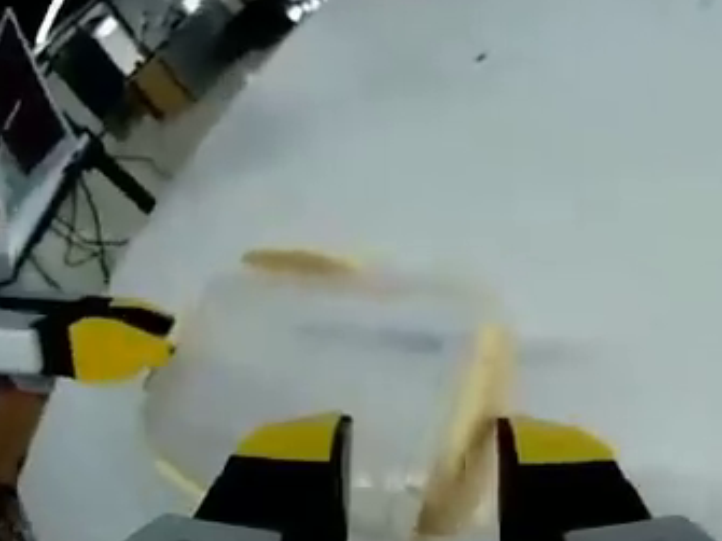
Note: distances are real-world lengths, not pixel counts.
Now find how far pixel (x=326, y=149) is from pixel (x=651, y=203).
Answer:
299 mm
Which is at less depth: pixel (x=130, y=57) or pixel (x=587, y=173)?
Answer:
pixel (x=587, y=173)
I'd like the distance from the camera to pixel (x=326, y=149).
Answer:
421 mm
